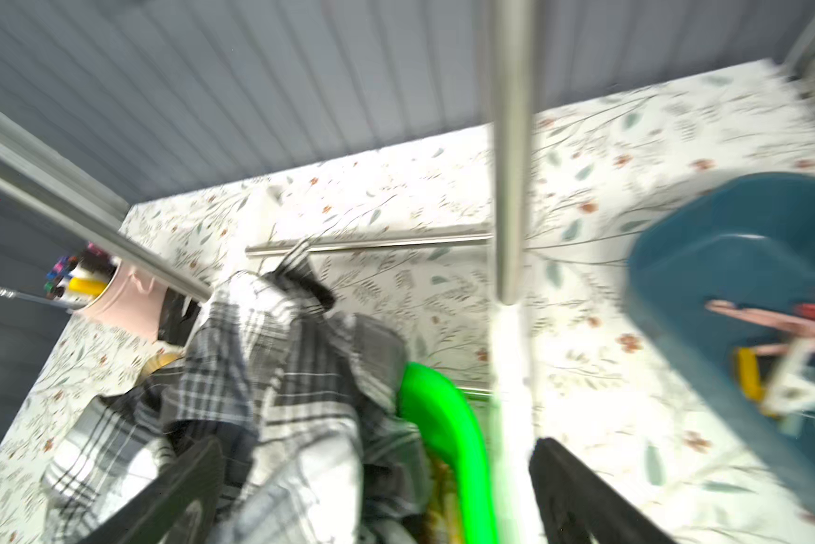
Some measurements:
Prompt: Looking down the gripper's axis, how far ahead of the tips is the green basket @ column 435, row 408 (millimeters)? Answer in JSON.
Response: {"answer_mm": 109}

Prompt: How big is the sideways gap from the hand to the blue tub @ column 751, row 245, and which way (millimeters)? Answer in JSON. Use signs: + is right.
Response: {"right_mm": 332}

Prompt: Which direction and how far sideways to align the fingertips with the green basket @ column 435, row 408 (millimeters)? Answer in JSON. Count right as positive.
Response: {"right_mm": 38}

